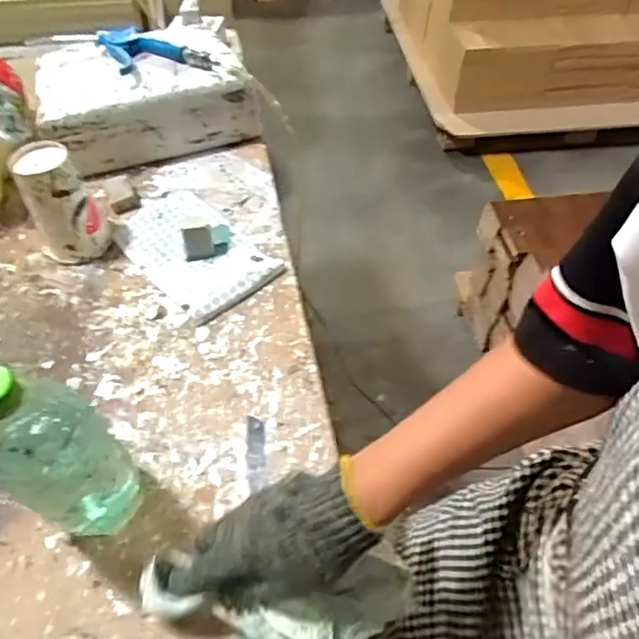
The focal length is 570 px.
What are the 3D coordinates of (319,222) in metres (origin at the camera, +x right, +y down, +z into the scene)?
(0.002, -0.340, 2.005)

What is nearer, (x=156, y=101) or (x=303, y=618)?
(x=303, y=618)

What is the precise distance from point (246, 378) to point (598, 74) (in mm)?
2320

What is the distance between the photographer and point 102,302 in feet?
2.230

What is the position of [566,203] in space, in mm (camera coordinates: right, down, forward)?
(552, -260, 1282)

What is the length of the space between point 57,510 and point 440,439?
0.298 metres

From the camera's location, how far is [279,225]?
2.408 feet

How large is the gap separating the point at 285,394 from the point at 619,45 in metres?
2.327

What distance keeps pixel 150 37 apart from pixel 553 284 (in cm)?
76.4

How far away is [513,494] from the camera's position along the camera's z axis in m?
0.509

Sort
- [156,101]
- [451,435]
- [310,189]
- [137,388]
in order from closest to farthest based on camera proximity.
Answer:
[451,435] → [137,388] → [156,101] → [310,189]

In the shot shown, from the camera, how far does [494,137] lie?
2385mm

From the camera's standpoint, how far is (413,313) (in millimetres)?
1688

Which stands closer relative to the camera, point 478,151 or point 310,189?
point 310,189

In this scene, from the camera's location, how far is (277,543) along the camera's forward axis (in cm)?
38.5

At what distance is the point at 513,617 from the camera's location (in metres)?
0.488

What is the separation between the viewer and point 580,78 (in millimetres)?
2296

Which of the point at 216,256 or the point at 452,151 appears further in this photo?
the point at 452,151

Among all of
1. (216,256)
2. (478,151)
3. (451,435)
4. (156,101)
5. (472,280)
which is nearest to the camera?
(451,435)

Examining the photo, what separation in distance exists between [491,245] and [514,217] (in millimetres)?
96

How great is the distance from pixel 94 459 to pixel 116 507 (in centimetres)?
7.8

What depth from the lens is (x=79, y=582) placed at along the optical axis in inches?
18.81

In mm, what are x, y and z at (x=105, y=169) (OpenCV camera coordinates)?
(-312, -219, 835)
